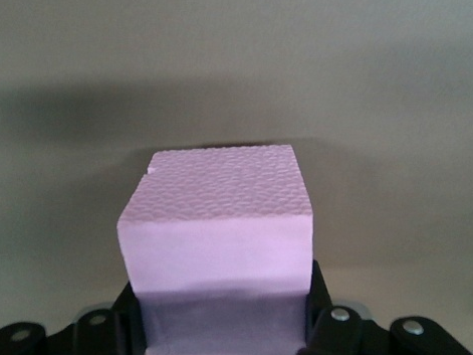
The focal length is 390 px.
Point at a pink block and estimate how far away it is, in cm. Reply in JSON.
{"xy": [216, 223], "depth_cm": 11.1}
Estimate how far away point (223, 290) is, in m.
0.120
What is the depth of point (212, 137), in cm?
19.5
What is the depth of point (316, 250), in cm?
21.5
